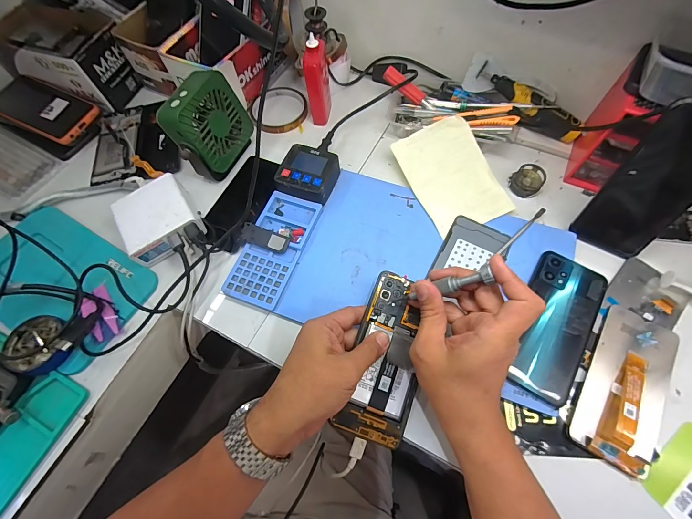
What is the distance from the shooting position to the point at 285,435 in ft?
0.874

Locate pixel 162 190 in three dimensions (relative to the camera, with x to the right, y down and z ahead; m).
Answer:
(-0.229, -0.086, 0.412)

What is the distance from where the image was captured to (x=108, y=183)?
46.1 cm

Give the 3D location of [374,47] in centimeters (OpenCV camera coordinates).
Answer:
(4.7, -34.4, 53.6)

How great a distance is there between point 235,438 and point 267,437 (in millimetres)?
28

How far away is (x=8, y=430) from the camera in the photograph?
339 mm

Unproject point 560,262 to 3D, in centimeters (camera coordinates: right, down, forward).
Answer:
(24.9, 0.4, 38.3)

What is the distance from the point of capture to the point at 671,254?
0.407 meters

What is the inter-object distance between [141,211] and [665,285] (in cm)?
61.8

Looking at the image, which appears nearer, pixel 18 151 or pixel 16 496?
pixel 16 496

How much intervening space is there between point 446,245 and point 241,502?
0.334 m

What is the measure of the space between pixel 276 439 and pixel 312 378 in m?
0.054

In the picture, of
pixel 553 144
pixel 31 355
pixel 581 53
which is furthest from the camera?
pixel 553 144

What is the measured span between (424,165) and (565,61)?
22.3 centimetres

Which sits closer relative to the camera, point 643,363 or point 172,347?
point 643,363

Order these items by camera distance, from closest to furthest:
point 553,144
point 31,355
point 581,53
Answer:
point 31,355
point 581,53
point 553,144

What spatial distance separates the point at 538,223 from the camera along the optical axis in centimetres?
42.8

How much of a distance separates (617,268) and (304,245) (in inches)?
14.87

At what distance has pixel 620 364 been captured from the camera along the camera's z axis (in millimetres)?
343

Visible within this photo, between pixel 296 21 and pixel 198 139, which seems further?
pixel 296 21

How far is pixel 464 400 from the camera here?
261 mm

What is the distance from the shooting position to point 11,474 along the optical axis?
0.322 metres

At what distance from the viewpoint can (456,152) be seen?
44.4 centimetres
